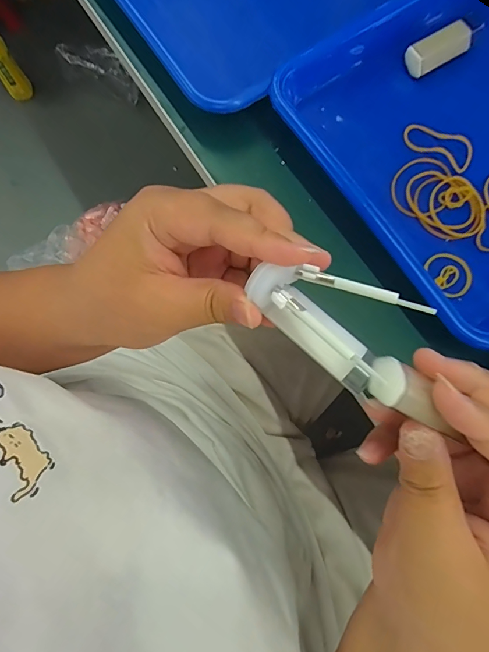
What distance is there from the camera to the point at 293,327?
0.639ft

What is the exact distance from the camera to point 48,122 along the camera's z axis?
1346 mm

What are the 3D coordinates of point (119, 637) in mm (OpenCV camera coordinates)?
(-58, 143, 182)

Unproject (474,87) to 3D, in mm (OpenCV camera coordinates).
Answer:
(177, -184, 306)

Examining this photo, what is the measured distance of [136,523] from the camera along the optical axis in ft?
0.709

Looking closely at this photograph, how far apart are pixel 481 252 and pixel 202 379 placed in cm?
29.0

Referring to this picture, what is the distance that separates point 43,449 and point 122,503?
0.051 m

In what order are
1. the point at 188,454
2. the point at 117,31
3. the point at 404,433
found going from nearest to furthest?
the point at 404,433
the point at 188,454
the point at 117,31

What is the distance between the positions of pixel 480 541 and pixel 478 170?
254 mm

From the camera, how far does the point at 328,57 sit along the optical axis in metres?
0.287

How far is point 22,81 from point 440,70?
130.1 centimetres

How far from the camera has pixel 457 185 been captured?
0.931 ft

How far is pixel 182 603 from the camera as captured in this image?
0.674 ft

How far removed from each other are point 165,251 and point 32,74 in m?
1.429

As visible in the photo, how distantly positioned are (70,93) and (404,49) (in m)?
1.259

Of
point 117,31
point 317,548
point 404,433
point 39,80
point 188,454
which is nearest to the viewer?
point 404,433

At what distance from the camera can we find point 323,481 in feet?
1.595

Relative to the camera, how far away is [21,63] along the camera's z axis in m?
1.222

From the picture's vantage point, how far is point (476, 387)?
0.168 metres

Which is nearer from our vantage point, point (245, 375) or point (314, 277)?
point (314, 277)

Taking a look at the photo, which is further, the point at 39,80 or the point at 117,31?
the point at 39,80

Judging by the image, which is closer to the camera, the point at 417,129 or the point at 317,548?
the point at 417,129

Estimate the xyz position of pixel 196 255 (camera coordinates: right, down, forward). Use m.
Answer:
(-0.027, -0.040, 0.227)
